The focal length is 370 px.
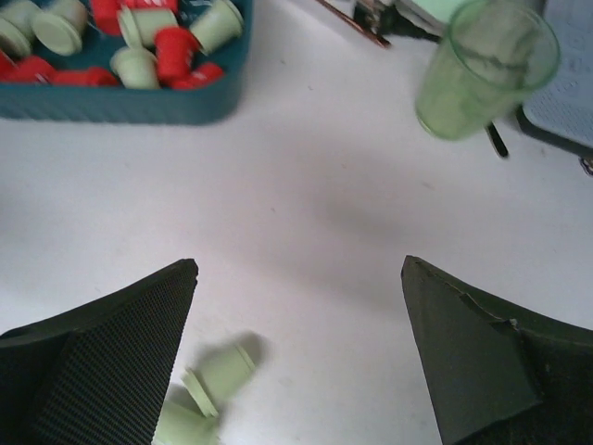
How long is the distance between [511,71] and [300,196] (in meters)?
0.192

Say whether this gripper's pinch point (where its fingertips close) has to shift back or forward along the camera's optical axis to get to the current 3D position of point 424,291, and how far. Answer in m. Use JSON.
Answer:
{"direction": "back", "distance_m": 0.027}

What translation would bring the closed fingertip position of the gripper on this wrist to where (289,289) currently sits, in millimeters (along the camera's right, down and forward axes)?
(-2, 32, 131)

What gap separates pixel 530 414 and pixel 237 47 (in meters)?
0.345

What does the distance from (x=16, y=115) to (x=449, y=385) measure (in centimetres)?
35.1

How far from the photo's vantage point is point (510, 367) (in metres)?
0.072

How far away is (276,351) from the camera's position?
0.874 feet

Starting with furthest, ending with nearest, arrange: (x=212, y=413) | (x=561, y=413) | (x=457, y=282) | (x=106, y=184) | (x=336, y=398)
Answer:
(x=106, y=184)
(x=336, y=398)
(x=212, y=413)
(x=457, y=282)
(x=561, y=413)

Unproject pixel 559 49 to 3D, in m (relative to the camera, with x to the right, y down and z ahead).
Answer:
(0.185, -0.125, 0.257)

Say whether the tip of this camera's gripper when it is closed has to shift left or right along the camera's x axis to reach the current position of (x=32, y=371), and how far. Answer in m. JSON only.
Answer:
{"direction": "left", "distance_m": 0.040}

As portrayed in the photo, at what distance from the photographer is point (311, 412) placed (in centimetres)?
25.6

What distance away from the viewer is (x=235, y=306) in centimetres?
27.3

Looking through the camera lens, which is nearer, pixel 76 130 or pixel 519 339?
pixel 519 339

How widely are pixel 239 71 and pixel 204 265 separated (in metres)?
0.147

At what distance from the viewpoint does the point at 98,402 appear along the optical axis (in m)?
0.081

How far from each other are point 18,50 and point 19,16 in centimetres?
2.8

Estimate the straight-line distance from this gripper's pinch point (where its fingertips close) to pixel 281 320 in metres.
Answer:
0.135

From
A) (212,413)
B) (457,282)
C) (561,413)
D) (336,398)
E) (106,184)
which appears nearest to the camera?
(561,413)

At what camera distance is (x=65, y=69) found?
0.315 metres

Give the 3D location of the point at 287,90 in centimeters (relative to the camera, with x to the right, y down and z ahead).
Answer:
(-1.0, -12.3, 33.2)

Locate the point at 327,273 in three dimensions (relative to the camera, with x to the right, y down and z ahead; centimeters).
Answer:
(2.2, 3.9, 28.6)

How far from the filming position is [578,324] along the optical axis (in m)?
0.291

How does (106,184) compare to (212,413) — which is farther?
(106,184)

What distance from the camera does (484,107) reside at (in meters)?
0.270

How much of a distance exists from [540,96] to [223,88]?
25.4 cm

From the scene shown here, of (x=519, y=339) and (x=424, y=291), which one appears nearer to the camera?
(x=519, y=339)

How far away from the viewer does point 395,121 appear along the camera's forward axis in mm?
332
